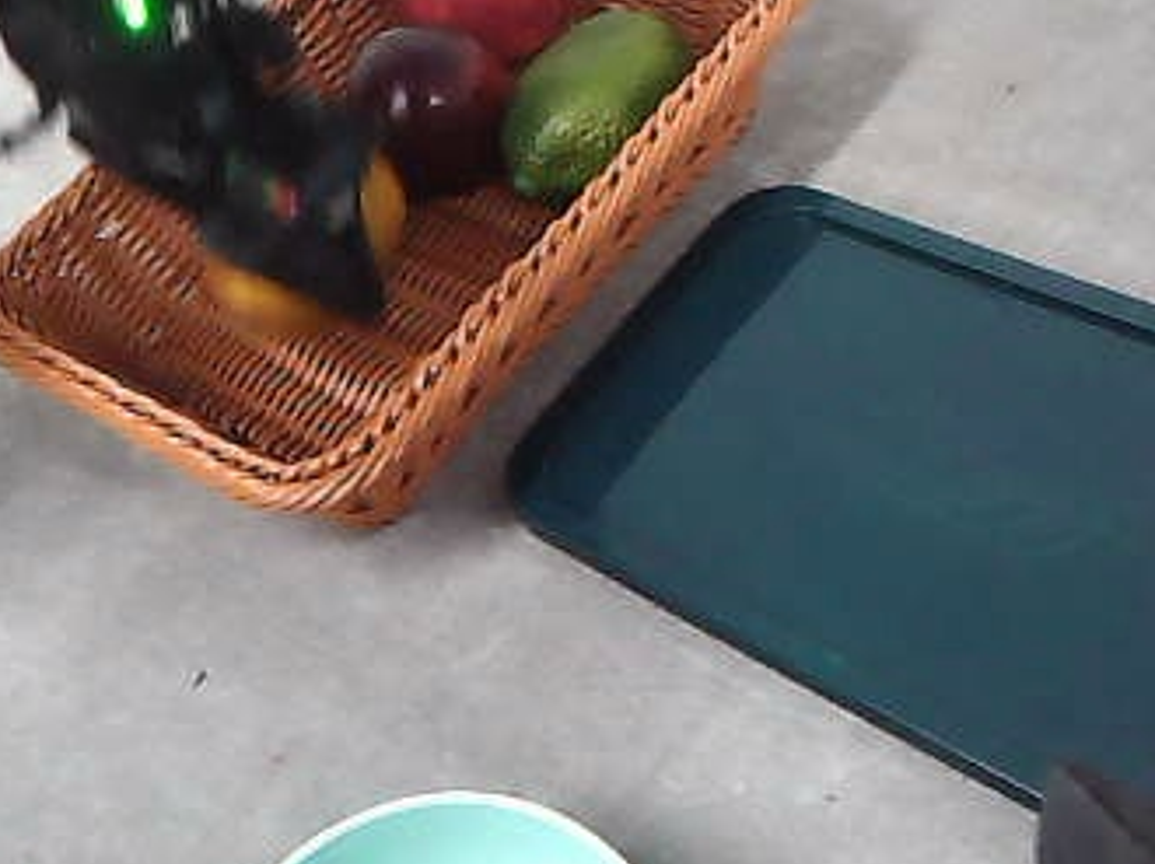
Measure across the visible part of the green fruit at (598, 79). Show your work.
True size ≈ 7.5 cm
Endpoints: (509, 180), (655, 16)
Apparent size = sqrt((655 - 509)^2 + (180 - 16)^2) = 220 px
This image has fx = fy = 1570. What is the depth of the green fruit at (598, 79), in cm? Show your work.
Depth = focal length * true size / apparent size = 1570 * 7.5 / 220 = 53.5 cm
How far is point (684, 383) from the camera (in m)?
0.51
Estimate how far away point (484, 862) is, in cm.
39.8
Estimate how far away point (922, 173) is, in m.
0.55
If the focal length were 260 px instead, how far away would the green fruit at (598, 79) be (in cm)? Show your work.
Depth = focal length * true size / apparent size = 260 * 7.5 / 220 = 8.9 cm
